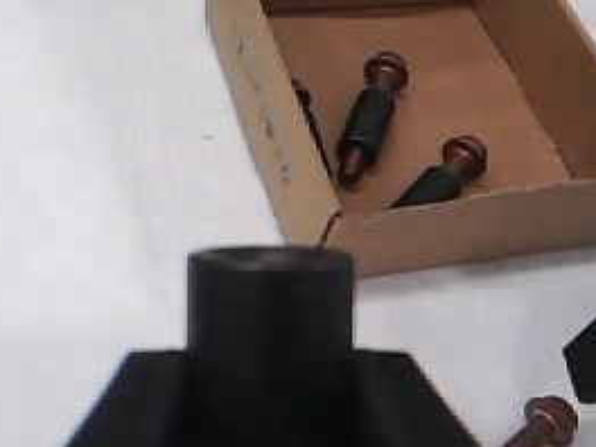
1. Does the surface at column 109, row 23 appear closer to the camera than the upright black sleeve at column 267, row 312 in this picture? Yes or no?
no
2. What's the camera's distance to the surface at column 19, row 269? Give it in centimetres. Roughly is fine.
about 40 centimeters
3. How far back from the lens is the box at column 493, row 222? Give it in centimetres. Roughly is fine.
about 43 centimeters
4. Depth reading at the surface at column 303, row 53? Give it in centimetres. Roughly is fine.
about 50 centimeters
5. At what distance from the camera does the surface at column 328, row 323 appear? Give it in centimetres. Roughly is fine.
about 11 centimeters
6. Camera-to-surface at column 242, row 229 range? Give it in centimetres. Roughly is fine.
about 44 centimeters
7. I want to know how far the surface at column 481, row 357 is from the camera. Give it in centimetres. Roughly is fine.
about 43 centimeters
